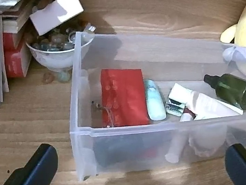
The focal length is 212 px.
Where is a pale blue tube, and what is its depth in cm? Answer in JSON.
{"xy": [154, 100], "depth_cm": 27.2}
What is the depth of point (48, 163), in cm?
9.2
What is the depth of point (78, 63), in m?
0.206
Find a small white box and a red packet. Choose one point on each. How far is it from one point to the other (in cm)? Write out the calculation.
Small white box: pixel (56, 15), depth ≈ 26.7 cm
Red packet: pixel (123, 96), depth ≈ 26.1 cm
Offset in the image plane ≈ 14.6 cm
Depth offset = 26.7 − 26.1 = 0.6 cm
Distance = √(offset in the image plane² + depth offset²) = √(14.6² + 0.6²) = 14.6 cm
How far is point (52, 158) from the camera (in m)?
0.097
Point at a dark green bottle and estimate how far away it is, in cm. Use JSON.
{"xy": [235, 91], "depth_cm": 27.9}
